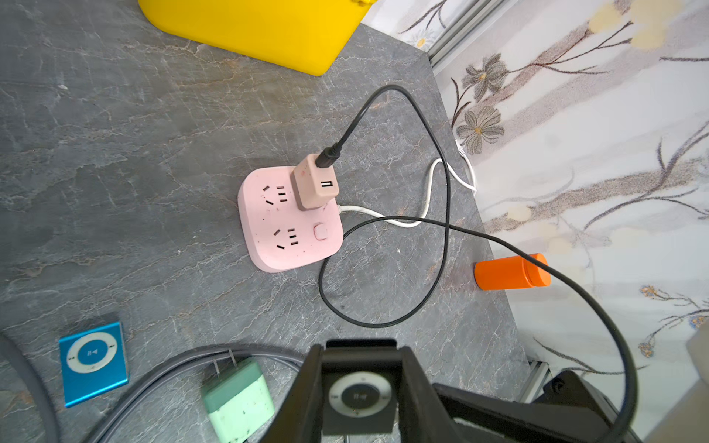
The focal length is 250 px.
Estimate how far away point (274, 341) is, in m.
0.242
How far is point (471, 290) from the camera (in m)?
0.471
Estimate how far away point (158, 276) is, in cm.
20.1
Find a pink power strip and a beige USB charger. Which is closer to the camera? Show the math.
Pink power strip: at (290, 222), depth ≈ 24.9 cm
Beige USB charger: at (315, 184), depth ≈ 22.5 cm
Depths: 22.5 < 24.9
Closer: beige USB charger
